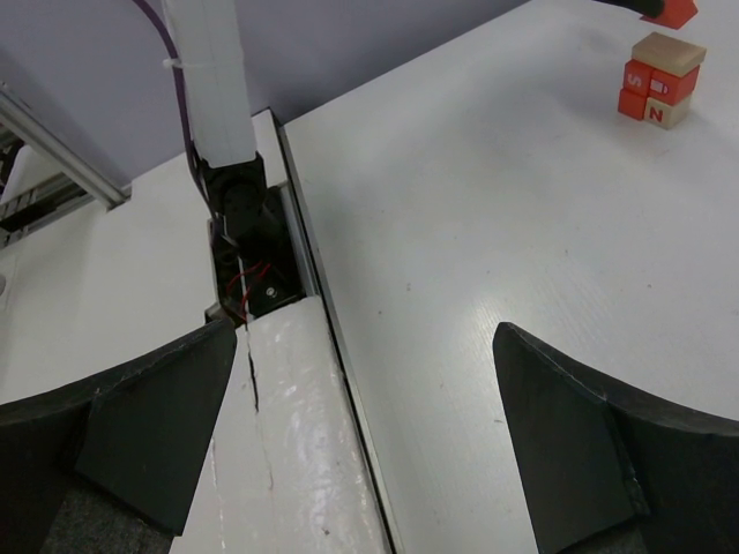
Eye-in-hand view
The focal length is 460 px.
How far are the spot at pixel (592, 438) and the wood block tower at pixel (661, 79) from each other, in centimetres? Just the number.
49
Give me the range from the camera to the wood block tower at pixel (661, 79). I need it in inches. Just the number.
18
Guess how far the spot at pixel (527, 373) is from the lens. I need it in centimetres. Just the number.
12
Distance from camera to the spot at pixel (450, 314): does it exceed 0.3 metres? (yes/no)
Yes.
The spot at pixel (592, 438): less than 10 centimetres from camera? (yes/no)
Yes.
